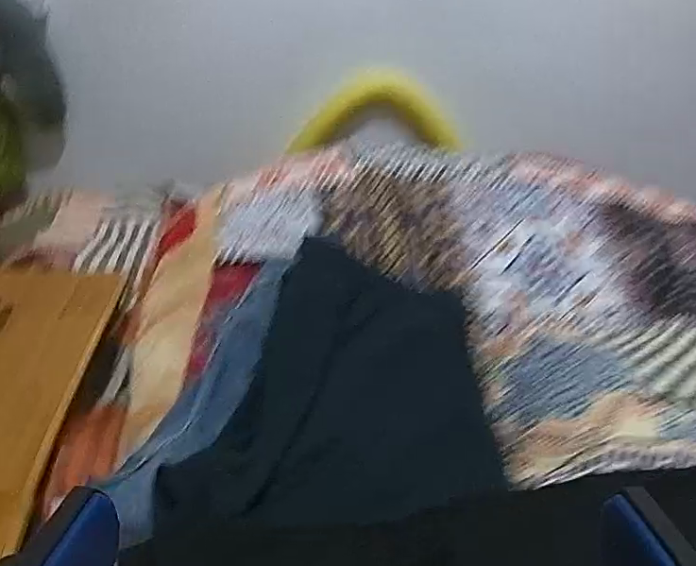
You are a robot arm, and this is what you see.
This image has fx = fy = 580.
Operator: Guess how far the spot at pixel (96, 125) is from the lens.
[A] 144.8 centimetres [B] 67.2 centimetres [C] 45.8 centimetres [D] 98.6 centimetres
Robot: A
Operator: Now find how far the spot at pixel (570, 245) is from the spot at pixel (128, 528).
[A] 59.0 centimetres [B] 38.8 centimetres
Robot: A
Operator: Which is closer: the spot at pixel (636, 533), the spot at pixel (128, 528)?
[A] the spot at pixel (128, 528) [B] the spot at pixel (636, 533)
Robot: B
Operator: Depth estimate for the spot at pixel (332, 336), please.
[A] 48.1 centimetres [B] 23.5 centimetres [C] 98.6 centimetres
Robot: A
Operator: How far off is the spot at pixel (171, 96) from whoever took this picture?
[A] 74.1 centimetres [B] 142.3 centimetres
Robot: B
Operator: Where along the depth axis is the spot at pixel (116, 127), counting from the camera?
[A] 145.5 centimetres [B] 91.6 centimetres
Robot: A
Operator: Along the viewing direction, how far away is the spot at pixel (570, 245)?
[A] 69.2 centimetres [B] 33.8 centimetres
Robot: A
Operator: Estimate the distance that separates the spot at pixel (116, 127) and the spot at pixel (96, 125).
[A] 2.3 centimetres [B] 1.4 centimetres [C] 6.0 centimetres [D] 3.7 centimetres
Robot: C
